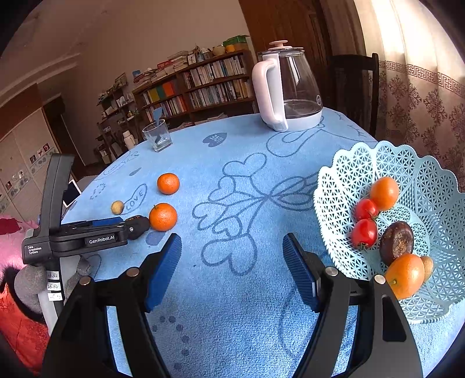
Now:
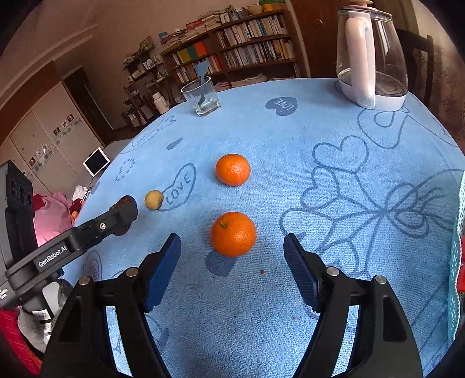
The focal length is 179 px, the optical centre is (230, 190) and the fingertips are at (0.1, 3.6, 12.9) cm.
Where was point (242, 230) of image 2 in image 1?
[167, 211]
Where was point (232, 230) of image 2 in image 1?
[159, 211]
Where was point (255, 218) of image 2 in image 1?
[178, 211]
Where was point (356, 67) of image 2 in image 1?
[261, 100]
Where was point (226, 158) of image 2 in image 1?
[163, 175]
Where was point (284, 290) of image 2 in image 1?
[190, 249]
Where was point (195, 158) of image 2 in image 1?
[147, 180]
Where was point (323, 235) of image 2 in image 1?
[218, 215]
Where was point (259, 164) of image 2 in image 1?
[187, 180]
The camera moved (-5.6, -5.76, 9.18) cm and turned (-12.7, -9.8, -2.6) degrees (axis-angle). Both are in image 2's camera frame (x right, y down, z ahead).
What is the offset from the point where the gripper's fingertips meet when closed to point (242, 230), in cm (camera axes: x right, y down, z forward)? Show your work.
Same point in image 1: (167, 211)
Lens distortion: small
Corrected for the turn = (167, 211) rotated by (12.7, 9.8, 2.6) degrees = (200, 169)
Parallax in y = 169 - 230 = -61 px
Pixels from centre = 169 - 190 = -21 px
Depth = (focal length * move down - pixels from centre * move ahead) / parallax = (179 * (-5.76) - (-21) * 9.18) / (-61) = (-1031.04 - (-192.78)) / (-61) = -838.26 / (-61) = 13.7 cm
Right of the camera ≈ 1.0 cm
Down from the camera ≈ 3.2 cm
From the fingertips = (right, down, depth) - fingertips = (1.0, 3.2, 13.7) - (0.1, 3.6, 12.9) = (0.9, -0.4, 0.8) cm
Between the fingers? maybe
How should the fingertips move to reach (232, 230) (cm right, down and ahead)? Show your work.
Same point in image 1: (159, 211)
Lens distortion: small
Corrected for the turn = (159, 211) rotated by (12.7, 9.8, 2.6) degrees = (193, 169)
Parallax in y = 169 - 230 = -61 px
Pixels from centre = 169 - 190 = -21 px
Depth = (focal length * move down - pixels from centre * move ahead) / parallax = (179 * (-5.76) - (-21) * 9.18) / (-61) = (-1031.04 - (-192.78)) / (-61) = -838.26 / (-61) = 13.7 cm
Right of the camera = (x - centre x) * depth / focal length = (232 - 230) * 13.7 / 179 = 0.2 cm
Down from the camera = (y - centre y) * depth / focal length = (230 - 190) * 13.7 / 179 = 3.1 cm
From the fingertips = (right, down, depth) - fingertips = (0.2, 3.1, 13.7) - (0.1, 3.6, 12.9) = (0.1, -0.5, 0.8) cm
Between the fingers? maybe
